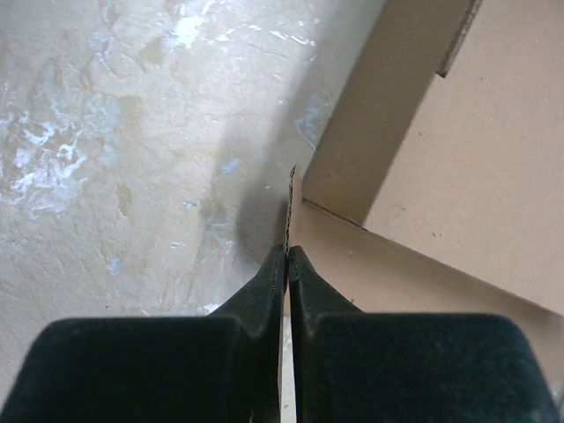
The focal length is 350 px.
please estimate depth for point (x=340, y=338)
No need to be exact.
33 mm
From this vantage point, how far off is point (x=221, y=364)? No need to be exact.
32 mm
Am I right that point (x=166, y=369) is closer to the camera than point (x=212, y=19), or not?
yes
Is point (x=231, y=309) or is point (x=25, y=256) the farther one from the camera?
point (x=25, y=256)
